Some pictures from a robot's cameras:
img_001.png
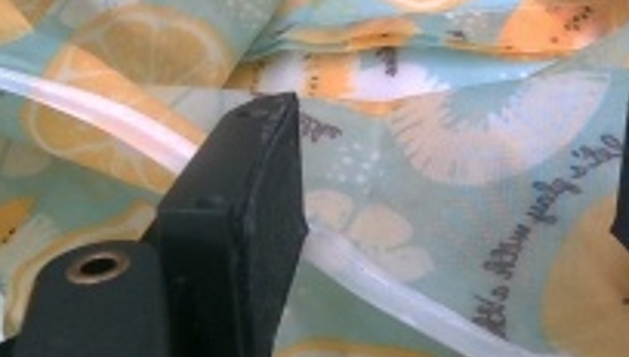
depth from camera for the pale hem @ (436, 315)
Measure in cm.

About 10.8cm.

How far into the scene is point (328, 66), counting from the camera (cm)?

About 17.8cm.

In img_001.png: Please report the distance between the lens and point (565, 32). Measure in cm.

About 15.6cm.

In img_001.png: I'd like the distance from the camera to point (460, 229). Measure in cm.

About 12.4cm.

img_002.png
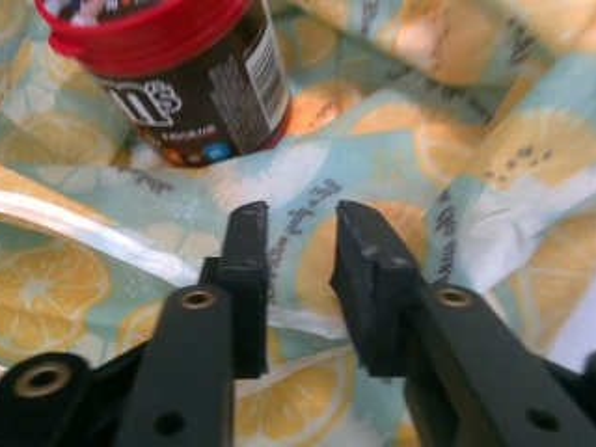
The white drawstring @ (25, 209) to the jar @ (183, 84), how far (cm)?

About 5.8cm.

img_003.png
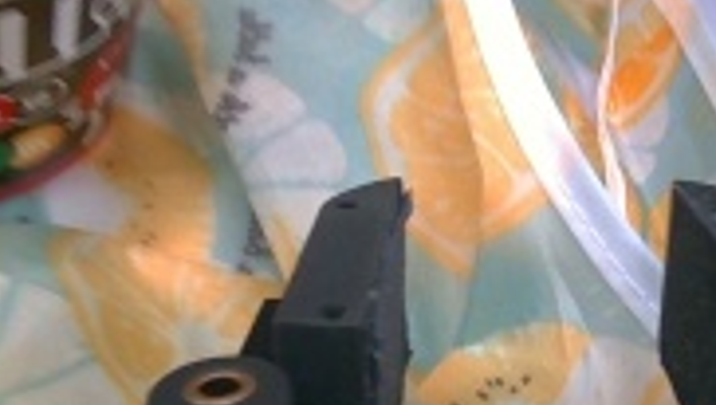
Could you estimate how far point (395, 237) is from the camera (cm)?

About 9.7cm.

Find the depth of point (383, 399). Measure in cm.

About 8.2cm.

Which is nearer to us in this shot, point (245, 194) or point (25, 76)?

Point (25, 76).

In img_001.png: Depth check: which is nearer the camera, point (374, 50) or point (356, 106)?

Point (356, 106).

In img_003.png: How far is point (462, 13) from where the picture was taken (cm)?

About 16.5cm.

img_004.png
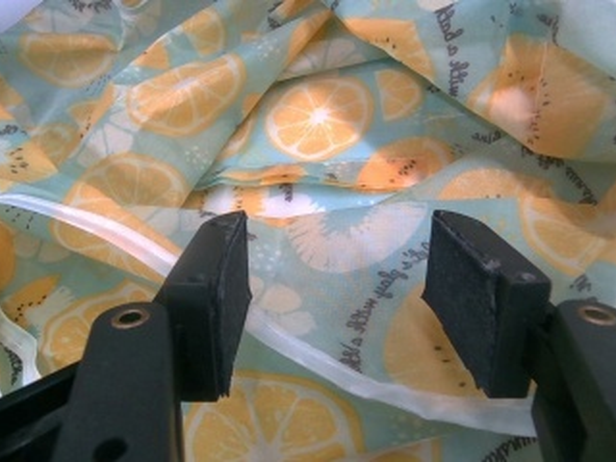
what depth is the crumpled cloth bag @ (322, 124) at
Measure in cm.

About 18.8cm.

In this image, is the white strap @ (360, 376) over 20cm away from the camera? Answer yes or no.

No.

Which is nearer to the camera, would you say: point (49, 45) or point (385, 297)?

Point (385, 297).

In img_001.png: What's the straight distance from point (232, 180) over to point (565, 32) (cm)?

About 11.1cm.

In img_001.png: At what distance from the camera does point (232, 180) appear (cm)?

About 7.8cm.

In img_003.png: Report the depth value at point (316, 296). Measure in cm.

About 8.1cm.

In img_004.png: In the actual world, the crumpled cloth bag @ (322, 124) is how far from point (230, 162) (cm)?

About 4.5cm.

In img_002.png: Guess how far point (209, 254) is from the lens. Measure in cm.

About 11.2cm.

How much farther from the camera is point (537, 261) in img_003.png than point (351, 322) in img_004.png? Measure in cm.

2.7cm.

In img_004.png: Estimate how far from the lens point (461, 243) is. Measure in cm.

About 8.0cm.

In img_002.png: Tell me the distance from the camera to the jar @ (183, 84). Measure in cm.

About 11.7cm.

